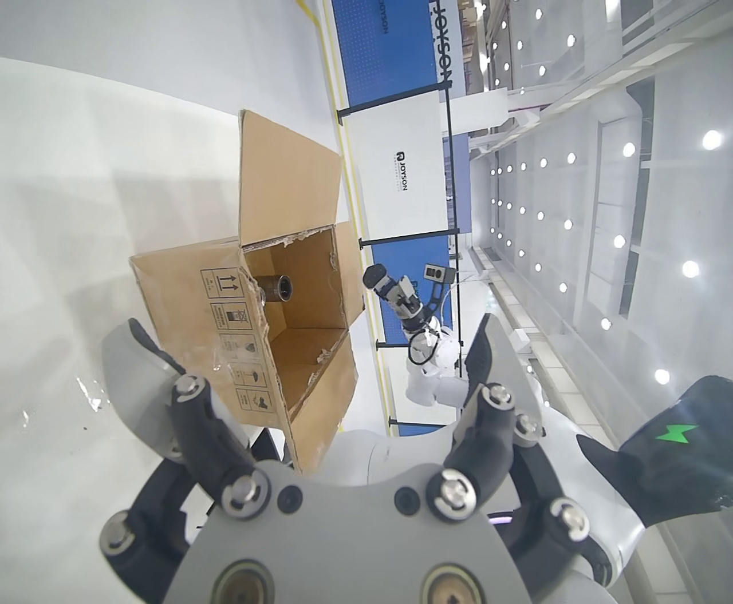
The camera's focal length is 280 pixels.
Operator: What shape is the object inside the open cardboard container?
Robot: Cylindrical
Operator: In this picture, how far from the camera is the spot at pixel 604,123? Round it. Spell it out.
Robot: four hundred thirty centimetres
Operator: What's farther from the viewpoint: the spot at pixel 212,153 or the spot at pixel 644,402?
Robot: the spot at pixel 644,402
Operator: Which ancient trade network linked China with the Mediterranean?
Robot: The Silk Road
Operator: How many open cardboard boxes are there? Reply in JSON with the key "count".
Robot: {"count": 1}
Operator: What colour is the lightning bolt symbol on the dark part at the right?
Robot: Green
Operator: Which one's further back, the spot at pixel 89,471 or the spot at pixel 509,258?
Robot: the spot at pixel 509,258
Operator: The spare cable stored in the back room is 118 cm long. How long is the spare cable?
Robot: The spare cable is 118 cm long.
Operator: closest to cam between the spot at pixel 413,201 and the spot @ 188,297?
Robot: the spot @ 188,297
